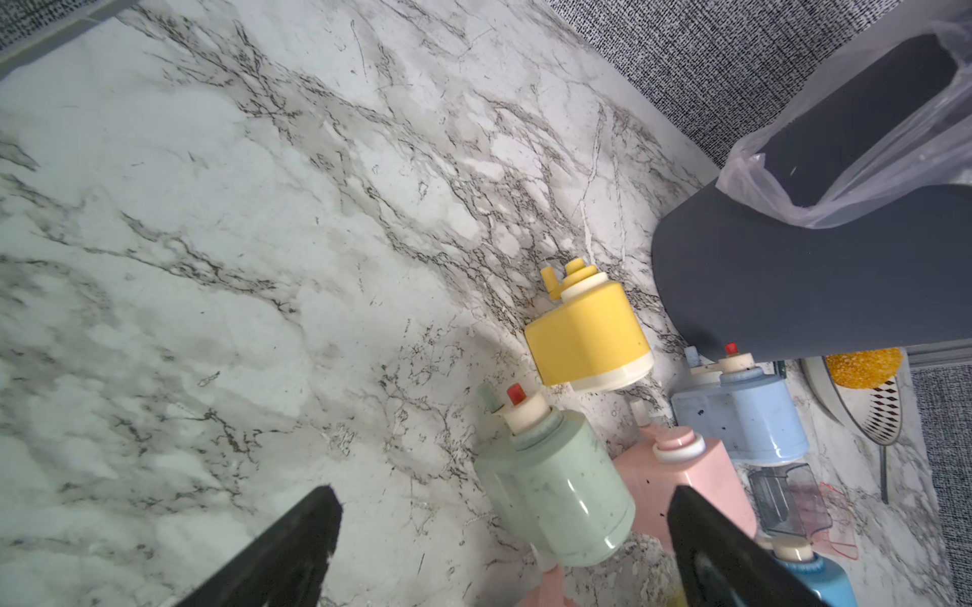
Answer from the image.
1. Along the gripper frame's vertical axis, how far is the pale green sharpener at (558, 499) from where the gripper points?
The gripper's vertical error to the pale green sharpener at (558, 499), expressed in its own frame, is 5.9cm down.
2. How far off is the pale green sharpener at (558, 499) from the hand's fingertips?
The gap between the jaw tips and the pale green sharpener at (558, 499) is about 7.9cm.
